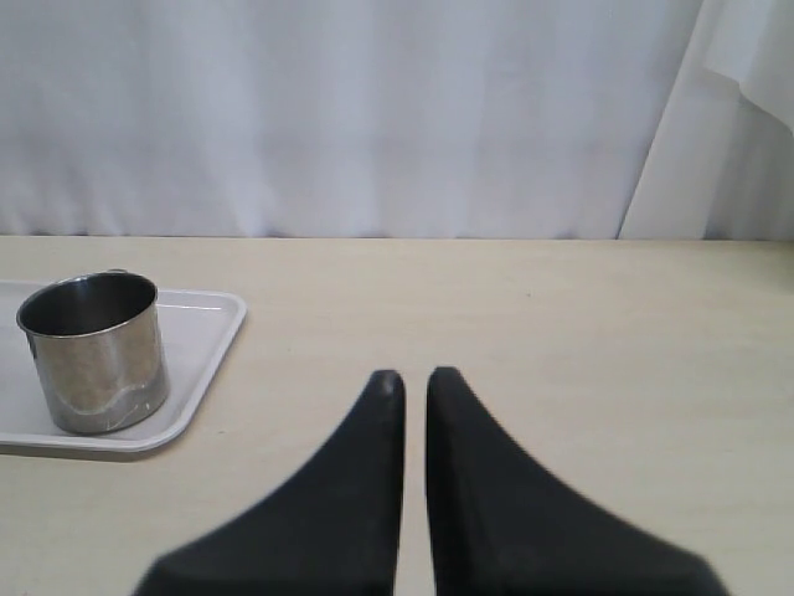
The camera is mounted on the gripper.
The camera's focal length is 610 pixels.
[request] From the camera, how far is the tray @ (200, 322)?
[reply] 54.1 cm from the camera.
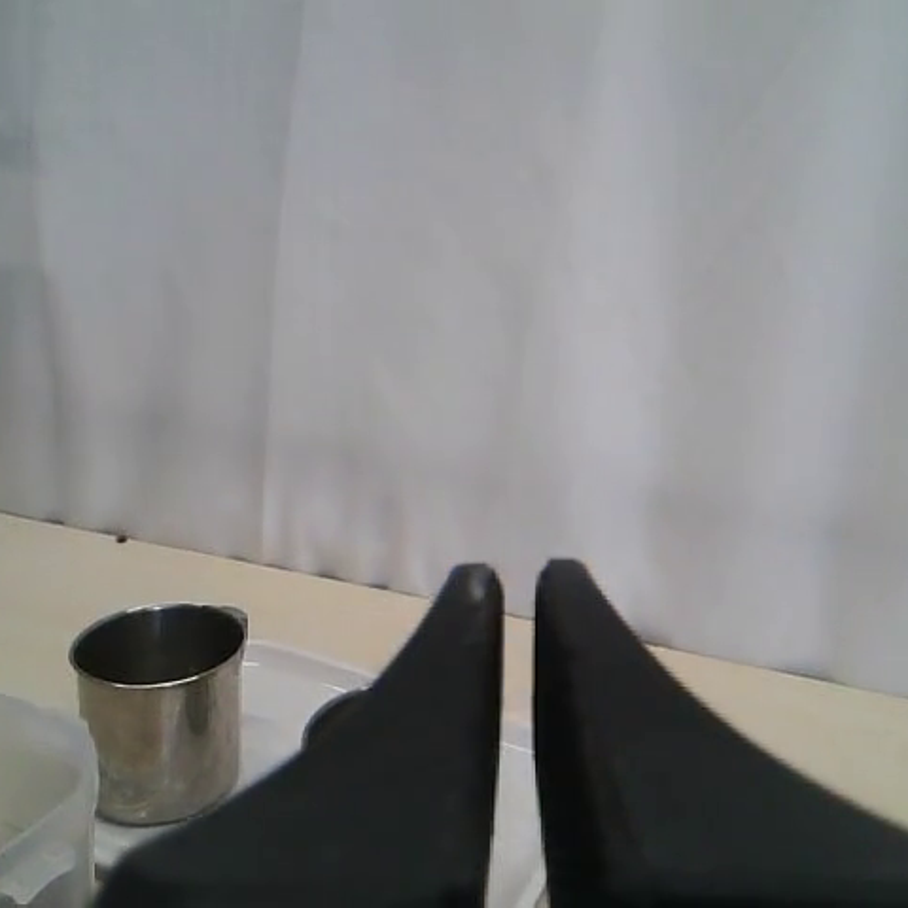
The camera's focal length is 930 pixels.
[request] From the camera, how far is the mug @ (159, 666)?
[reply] 51.0 cm from the camera.
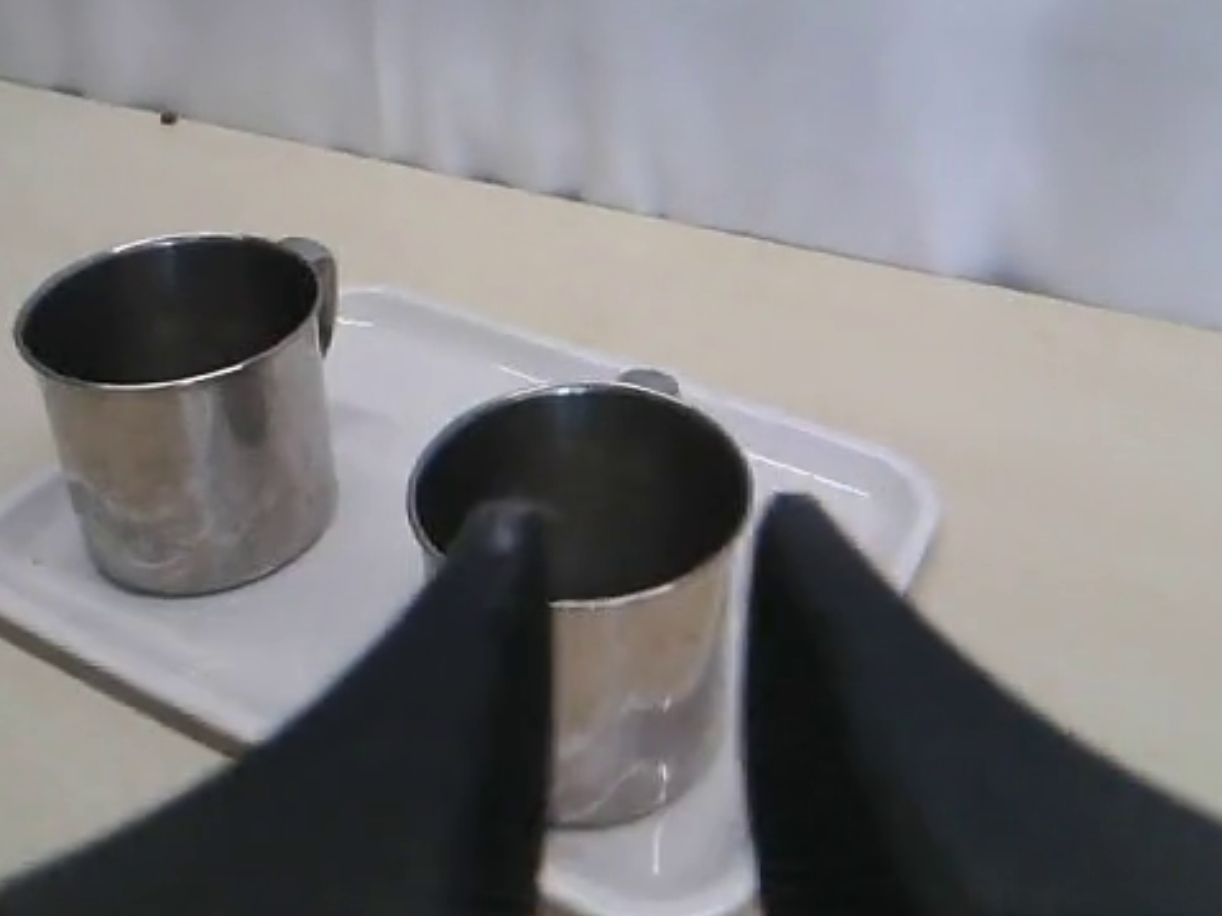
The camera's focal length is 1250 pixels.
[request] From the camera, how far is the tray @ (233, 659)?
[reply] 36.0 cm from the camera.
